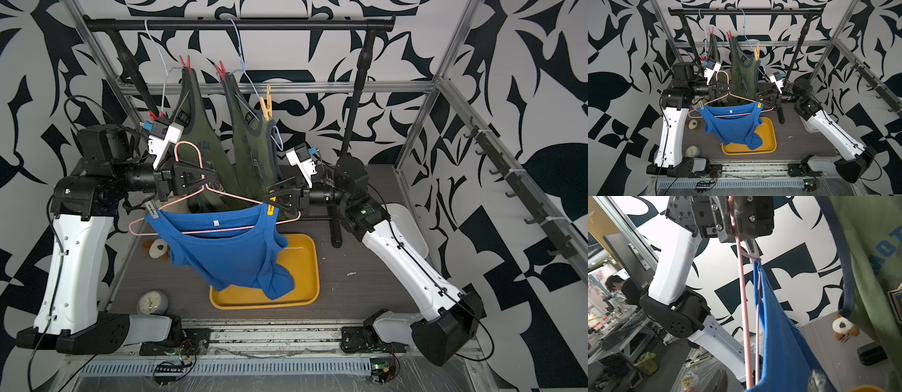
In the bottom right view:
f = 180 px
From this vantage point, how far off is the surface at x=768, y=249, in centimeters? 67.9 centimeters.
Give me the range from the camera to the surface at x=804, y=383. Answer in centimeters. 15.5 centimeters.
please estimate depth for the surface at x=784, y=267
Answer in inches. 27.9 inches.
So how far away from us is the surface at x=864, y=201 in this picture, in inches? 8.8 inches.
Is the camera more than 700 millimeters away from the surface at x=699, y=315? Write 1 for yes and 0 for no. 0
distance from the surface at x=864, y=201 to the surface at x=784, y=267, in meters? 0.484 meters.
